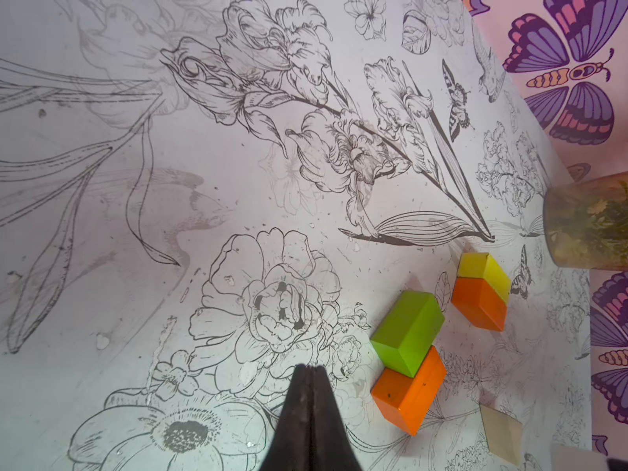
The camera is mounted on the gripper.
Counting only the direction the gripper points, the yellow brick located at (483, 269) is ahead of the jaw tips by 173 millimeters.
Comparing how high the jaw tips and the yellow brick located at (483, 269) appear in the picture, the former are lower.
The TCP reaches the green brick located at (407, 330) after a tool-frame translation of 76 millimeters right, 73 millimeters down and 92 millimeters forward.
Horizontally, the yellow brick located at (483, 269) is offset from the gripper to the right.
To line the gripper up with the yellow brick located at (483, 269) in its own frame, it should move 185 millimeters right and 75 millimeters down.
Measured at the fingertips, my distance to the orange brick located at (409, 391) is 147 millimeters.
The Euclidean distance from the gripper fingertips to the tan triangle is 331 millimeters.
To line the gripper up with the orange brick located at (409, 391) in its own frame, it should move 75 millimeters right and 107 millimeters down.
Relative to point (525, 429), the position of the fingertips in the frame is higher.
